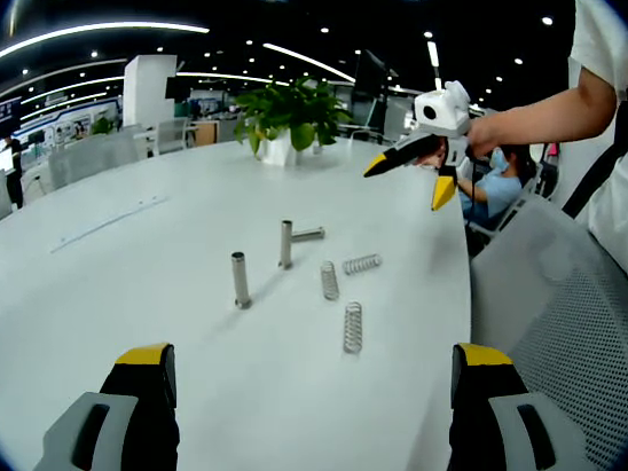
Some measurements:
From the lens, the point at (x=272, y=356) is about eighteen centimetres away.
A string stretched from the point at (x=281, y=409) to the point at (x=507, y=279) would measure thirty centimetres.
The range from the camera to the point at (x=281, y=409) is fourteen centimetres.
Of the point at (x=508, y=171) and the point at (x=453, y=158), nearest the camera position is the point at (x=453, y=158).
By my estimate, the point at (x=236, y=416) is thirteen centimetres from the camera.
Seen from the camera, the point at (x=195, y=392) lies at a depth of fourteen centimetres.
Taking depth into account, the point at (x=195, y=392) and the point at (x=272, y=356) are seven centimetres apart.
